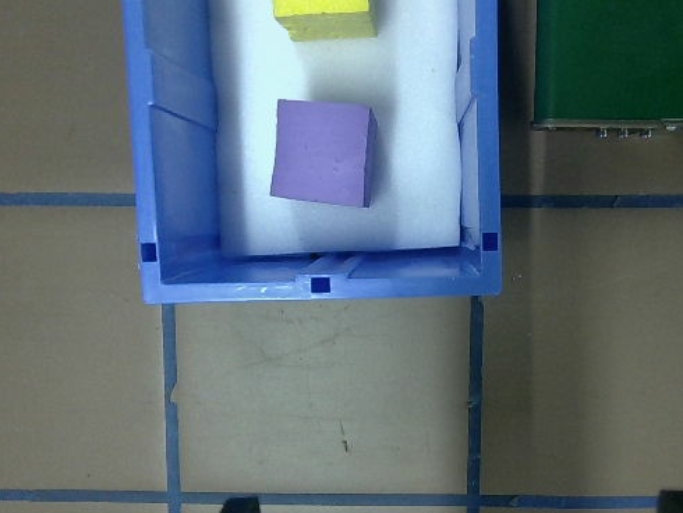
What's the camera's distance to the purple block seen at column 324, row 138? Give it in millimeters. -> 394 millimeters.
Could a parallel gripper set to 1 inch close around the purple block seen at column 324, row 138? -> No.
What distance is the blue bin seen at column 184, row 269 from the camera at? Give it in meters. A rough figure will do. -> 0.39 meters.
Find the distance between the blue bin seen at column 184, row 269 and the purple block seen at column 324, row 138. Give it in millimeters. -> 116 millimeters.
